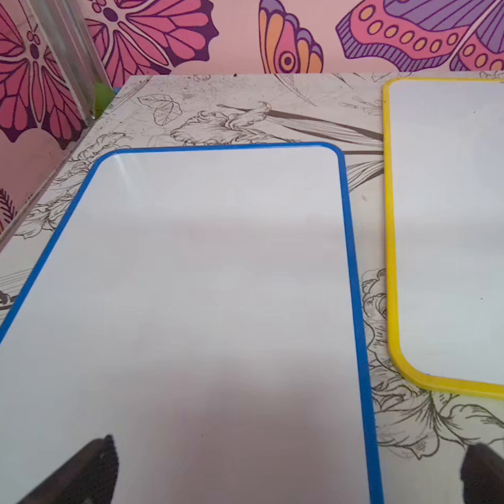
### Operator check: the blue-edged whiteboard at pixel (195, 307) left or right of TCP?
Left, as far as I can tell.

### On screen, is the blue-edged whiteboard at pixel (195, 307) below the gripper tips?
No.

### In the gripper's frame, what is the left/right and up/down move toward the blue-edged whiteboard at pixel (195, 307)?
Move the gripper 56 mm to the left and 30 mm down.

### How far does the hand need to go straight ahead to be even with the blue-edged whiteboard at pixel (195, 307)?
Approx. 115 mm.

